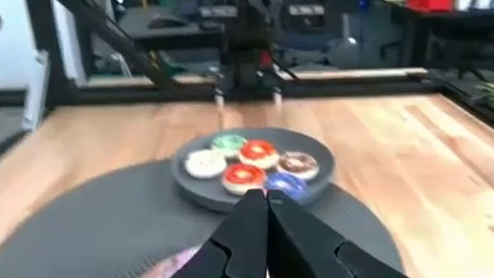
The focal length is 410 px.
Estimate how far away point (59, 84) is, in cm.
74.4
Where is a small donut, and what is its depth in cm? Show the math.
Location: (205, 161)
Opposite edges: (185, 164), (226, 164)
Size in pixels = 226 − 185 = 41 px
Actual size ≈ 5.0 cm
Depth = focal length × actual size / size in pixels = 410 × 5.0 / 41 = 50.0 cm
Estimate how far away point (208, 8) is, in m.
0.56
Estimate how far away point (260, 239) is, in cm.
7.5
